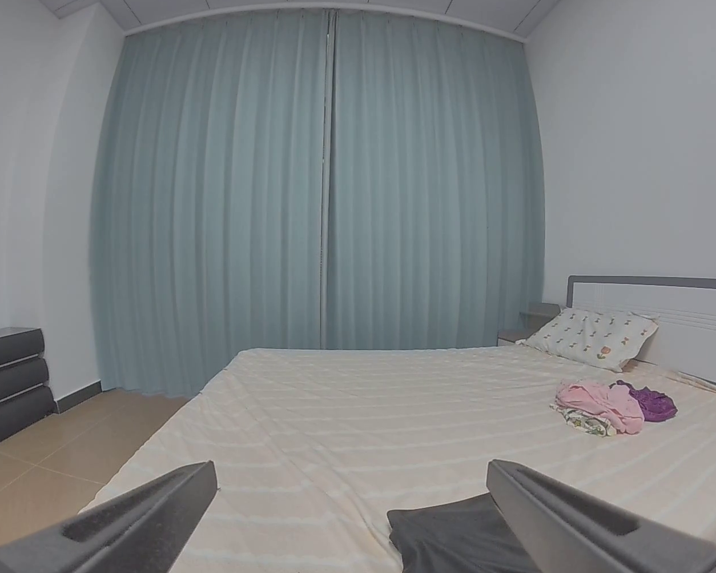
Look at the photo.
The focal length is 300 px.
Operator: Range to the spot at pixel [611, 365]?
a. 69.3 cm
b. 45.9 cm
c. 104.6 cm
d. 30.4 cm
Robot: c.
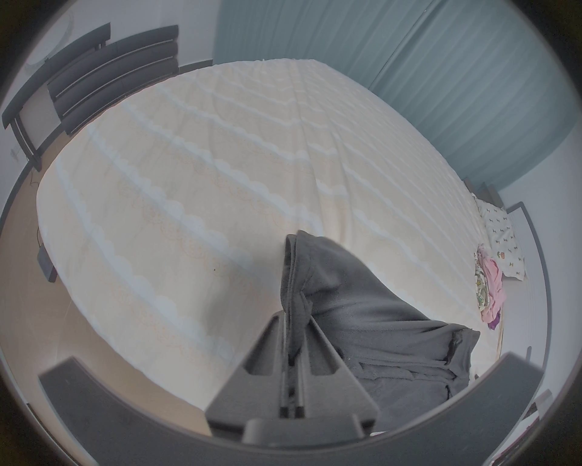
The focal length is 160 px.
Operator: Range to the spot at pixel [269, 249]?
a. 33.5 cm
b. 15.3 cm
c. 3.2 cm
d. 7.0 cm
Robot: b.
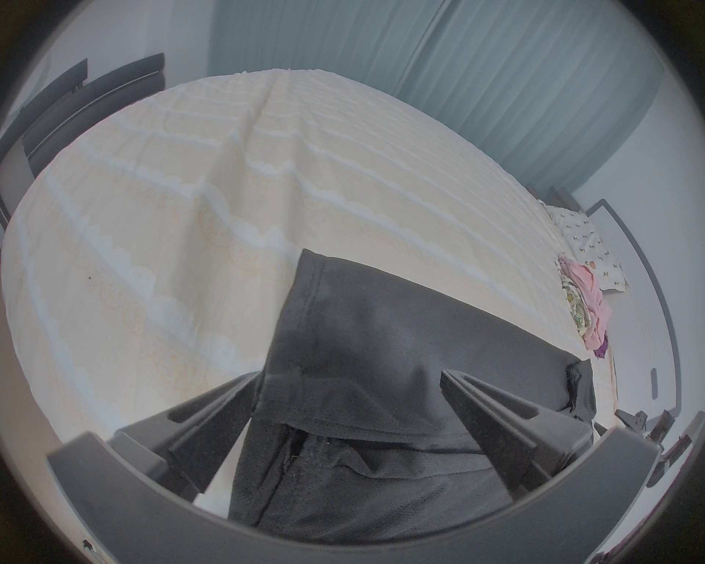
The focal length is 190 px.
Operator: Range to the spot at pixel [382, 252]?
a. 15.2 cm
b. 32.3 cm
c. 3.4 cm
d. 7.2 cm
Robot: a.
